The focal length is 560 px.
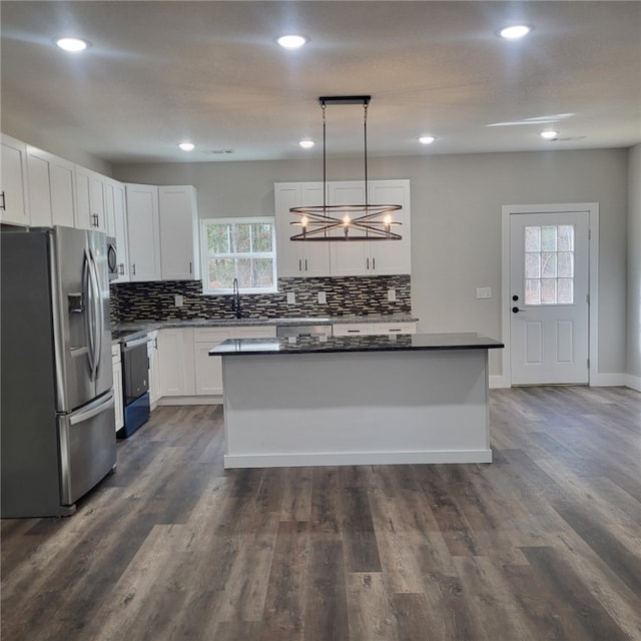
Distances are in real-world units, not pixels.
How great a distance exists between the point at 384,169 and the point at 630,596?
16.3ft

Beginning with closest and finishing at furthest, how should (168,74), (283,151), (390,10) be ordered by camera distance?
(390,10) → (168,74) → (283,151)

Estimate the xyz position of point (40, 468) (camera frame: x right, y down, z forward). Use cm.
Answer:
(-163, 86, 326)

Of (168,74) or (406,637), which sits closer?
(406,637)

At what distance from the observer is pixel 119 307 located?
6395 millimetres

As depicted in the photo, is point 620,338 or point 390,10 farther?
point 620,338

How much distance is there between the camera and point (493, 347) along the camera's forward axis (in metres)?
3.73

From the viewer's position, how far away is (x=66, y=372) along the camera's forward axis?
10.7 ft

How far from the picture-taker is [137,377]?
201 inches

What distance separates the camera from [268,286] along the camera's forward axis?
6.52m

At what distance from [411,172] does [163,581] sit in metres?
5.05

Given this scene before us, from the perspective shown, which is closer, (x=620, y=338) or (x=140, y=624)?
(x=140, y=624)

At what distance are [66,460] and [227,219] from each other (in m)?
3.73

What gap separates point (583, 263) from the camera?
21.1ft

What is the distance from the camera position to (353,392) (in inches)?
157

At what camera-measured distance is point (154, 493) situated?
3.59m

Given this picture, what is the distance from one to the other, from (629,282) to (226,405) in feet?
16.1

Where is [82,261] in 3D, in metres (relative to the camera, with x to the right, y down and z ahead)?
(-1.47, -0.36, 3.46)

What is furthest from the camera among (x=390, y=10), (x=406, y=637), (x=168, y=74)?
(x=168, y=74)

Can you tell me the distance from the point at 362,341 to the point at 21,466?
7.57 ft

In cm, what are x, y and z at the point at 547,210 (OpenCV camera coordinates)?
(257, -124, 635)

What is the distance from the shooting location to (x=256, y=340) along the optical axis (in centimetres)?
436

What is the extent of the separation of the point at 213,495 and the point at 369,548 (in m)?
1.18
